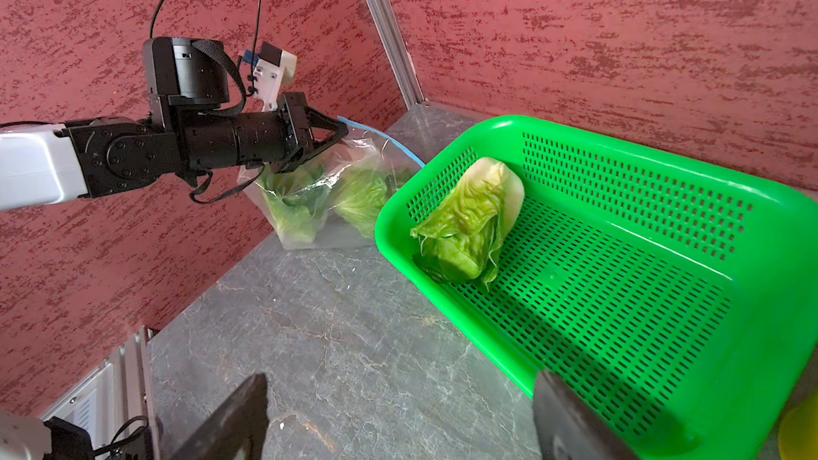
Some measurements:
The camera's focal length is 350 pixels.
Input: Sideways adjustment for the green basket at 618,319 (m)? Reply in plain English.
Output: To line the gripper up with the green basket at 618,319, it needs to move 0.227 m right.
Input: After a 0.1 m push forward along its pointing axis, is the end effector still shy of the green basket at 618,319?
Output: yes
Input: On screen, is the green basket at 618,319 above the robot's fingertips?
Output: Yes.
